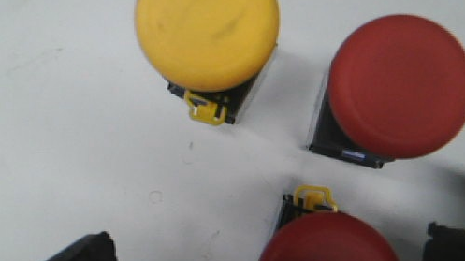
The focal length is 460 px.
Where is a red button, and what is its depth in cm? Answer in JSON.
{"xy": [400, 78], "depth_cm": 12.1}
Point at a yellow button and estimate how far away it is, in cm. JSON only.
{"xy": [207, 10], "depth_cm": 12.0}
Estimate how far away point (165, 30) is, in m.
0.120
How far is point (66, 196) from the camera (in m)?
0.191
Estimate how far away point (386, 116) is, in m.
0.120
